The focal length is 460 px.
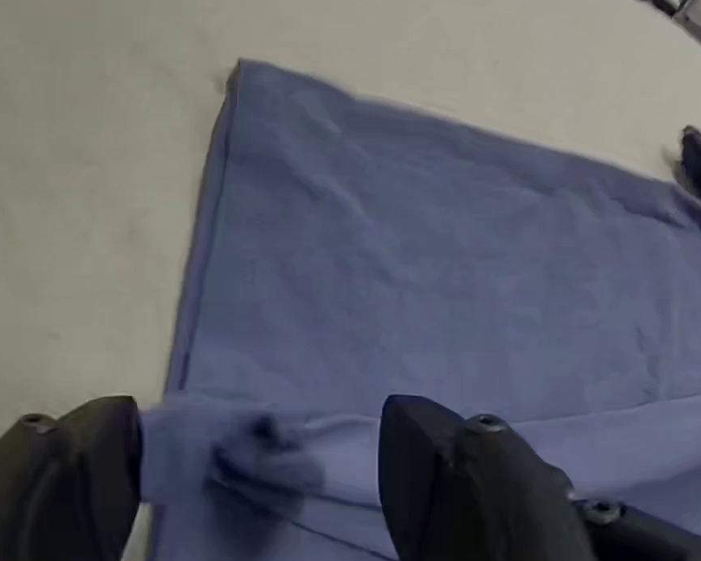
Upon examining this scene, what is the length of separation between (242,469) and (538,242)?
0.673ft

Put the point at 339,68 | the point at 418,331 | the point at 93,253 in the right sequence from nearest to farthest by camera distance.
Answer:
the point at 93,253
the point at 418,331
the point at 339,68

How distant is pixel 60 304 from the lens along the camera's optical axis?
15.2 cm

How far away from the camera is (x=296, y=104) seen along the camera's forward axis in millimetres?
234

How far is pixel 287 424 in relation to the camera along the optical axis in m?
0.163

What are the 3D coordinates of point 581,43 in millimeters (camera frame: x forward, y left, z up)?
(471, -295, 266)

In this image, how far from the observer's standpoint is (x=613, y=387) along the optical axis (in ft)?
0.797

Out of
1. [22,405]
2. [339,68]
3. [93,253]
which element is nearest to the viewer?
[22,405]

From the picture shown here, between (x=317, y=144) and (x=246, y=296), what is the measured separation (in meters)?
0.094

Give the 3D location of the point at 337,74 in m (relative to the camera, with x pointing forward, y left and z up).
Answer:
(0.269, 0.005, 0.128)

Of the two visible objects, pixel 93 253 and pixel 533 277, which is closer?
pixel 93 253

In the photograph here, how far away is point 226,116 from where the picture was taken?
0.706 feet

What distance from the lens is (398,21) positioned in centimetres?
33.1

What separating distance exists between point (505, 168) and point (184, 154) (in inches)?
7.75

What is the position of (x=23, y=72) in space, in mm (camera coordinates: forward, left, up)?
(181, 171, 107)

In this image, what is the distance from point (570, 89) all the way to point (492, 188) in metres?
0.213

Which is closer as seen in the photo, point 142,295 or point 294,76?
point 142,295

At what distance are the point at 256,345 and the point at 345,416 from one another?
1.75 inches

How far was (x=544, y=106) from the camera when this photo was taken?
34.9 centimetres

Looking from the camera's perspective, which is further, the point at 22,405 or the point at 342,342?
the point at 342,342

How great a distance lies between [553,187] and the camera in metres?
0.292

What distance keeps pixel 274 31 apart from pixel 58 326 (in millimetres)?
228

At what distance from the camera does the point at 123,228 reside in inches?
6.88
